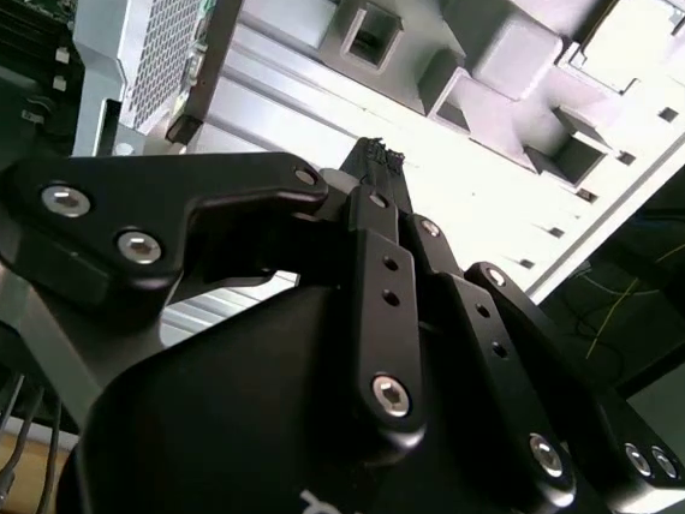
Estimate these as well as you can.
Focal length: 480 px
By how much does the camera's distance to the surface at (x=203, y=4) exceed its distance to the surface at (x=478, y=71)? I need it in centimetres.
Around 7.1 cm, I think.
By how much does the camera's distance to the cpu at (x=635, y=39) exceed its distance to the surface at (x=255, y=393)? I need it in centimetres.
Around 23.2 cm, I think.
need distance the cpu at (x=635, y=39) to the surface at (x=478, y=71)
I need it in centimetres.
Straight line: 17.5 cm.
how far away is the surface at (x=302, y=339) from the camera in this shot
I need it in centimetres.
I'd say 8.1 cm.
Tell me the distance between the camera and the surface at (x=303, y=352). I need it in centimetres.
It's about 7.9 cm away.
